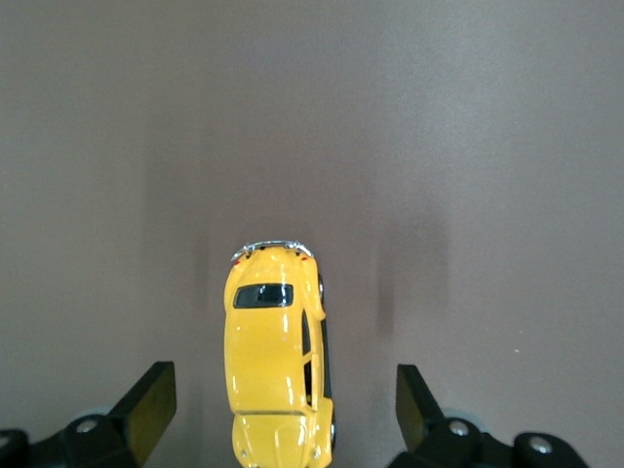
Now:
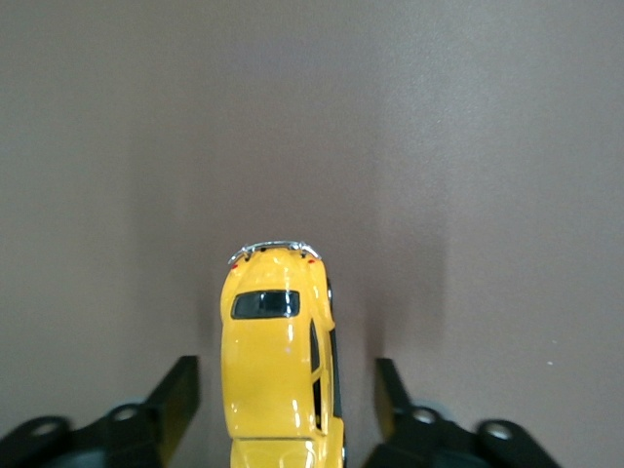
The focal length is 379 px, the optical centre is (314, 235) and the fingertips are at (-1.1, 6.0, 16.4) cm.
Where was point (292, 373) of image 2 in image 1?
[286, 357]
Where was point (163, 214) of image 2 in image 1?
[173, 208]
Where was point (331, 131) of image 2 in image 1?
[330, 129]
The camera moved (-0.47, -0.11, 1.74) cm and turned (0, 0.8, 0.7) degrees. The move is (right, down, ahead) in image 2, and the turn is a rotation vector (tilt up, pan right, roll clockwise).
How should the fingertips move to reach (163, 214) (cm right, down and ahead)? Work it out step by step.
In image 1: (173, 208)
Lens distortion: small
With the camera's turn undone = (173, 208) rotated by (0, -0.8, -0.7) degrees = (167, 210)
Disparity in x = 167 - 163 = 4 px, too small to triangulate
Depth by eye ≈ 17.9 cm
Right of the camera = (x - centre x) * depth / focal length = (163 - 314) * 17.9 / 379 = -7.1 cm
Down from the camera = (y - centre y) * depth / focal length = (214 - 235) * 17.9 / 379 = -1.0 cm
Offset = (right, down, depth) - fingertips = (-7.1, -1.0, 17.9) - (-1.1, 6.0, 16.4) = (-6.0, -7.0, 1.5) cm
Between the fingers? no
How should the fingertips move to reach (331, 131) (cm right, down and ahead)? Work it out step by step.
In image 1: (330, 129)
Lens distortion: small
With the camera's turn undone = (330, 129) rotated by (0, -0.8, -0.7) degrees = (323, 129)
Disparity in x = 323 - 331 = -8 px, too small to triangulate
Depth by eye ≈ 16.8 cm
Right of the camera = (x - centre x) * depth / focal length = (331 - 314) * 16.8 / 379 = 0.8 cm
Down from the camera = (y - centre y) * depth / focal length = (131 - 235) * 16.8 / 379 = -4.6 cm
Offset = (right, down, depth) - fingertips = (0.8, -4.6, 16.8) - (-1.1, 6.0, 16.4) = (1.9, -10.6, 0.4) cm
Between the fingers? no
